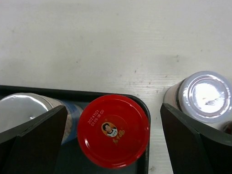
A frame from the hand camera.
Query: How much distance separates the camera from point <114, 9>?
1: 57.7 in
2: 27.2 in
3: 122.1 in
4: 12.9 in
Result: 4
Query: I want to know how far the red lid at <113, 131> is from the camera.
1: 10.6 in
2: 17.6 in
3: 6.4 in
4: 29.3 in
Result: 3
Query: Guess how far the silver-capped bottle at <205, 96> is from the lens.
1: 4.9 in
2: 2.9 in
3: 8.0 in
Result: 3
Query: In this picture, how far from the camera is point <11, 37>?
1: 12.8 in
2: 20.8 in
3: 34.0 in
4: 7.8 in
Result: 1
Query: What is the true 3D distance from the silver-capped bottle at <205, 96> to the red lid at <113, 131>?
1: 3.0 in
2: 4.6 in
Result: 2
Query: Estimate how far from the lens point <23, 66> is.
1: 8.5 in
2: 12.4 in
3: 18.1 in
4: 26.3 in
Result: 2
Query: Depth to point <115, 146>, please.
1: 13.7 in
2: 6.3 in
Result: 2
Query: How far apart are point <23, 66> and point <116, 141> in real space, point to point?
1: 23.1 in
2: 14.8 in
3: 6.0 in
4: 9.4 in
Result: 4
